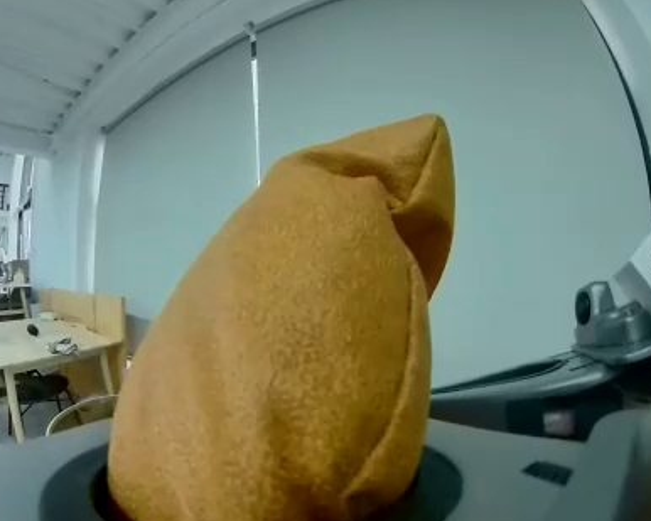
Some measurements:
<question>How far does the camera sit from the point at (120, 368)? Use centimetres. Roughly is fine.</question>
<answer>116 cm</answer>
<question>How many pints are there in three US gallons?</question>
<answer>There are 24 pints in three US gallons.</answer>
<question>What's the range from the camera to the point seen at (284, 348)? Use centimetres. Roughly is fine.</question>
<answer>6 cm</answer>
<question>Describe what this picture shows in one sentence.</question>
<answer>A large mustard-orange piece of fabric stands bunched up in front of the camera on a grey surface, with pale panels behind it and a table and chairs off to the left.</answer>
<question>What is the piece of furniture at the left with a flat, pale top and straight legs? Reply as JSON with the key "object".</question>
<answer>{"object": "table"}</answer>
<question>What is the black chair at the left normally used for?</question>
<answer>It is used for sitting on.</answer>
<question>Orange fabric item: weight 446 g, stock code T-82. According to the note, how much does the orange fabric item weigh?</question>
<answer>446 g</answer>
